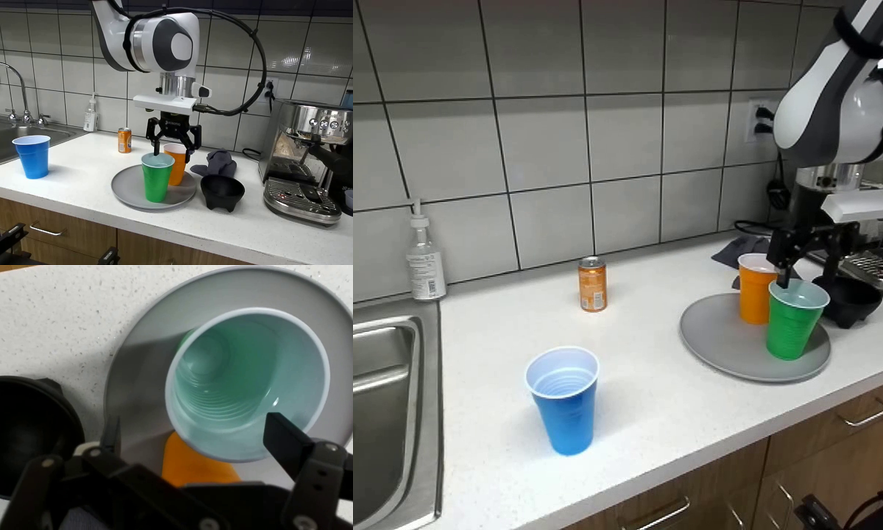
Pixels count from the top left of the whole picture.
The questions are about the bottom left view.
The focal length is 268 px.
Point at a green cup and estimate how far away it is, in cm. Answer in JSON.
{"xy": [242, 382], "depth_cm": 22.6}
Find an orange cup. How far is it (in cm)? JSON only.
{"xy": [196, 469], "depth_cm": 21.3}
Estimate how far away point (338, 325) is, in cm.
25.5
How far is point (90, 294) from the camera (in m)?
0.249
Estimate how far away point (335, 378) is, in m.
0.275
